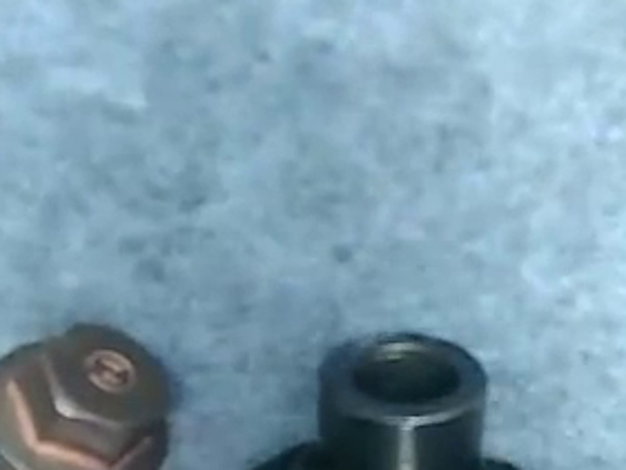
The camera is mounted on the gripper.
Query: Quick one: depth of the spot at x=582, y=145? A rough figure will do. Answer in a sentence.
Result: I'd estimate 10 cm.
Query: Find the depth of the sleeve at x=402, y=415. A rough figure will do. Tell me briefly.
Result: 10 cm from the camera.
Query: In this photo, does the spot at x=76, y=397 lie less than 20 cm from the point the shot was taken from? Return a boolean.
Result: true
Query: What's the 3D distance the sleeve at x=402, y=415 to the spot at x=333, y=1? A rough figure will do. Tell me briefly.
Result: Roughly 4 cm in a straight line.
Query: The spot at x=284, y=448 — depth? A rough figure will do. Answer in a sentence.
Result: It's 12 cm away.
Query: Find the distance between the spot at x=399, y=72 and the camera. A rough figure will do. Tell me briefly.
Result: Close to 10 cm.
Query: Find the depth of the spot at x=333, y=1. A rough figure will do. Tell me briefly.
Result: 10 cm, roughly.
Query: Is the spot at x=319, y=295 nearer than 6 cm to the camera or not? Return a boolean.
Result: false
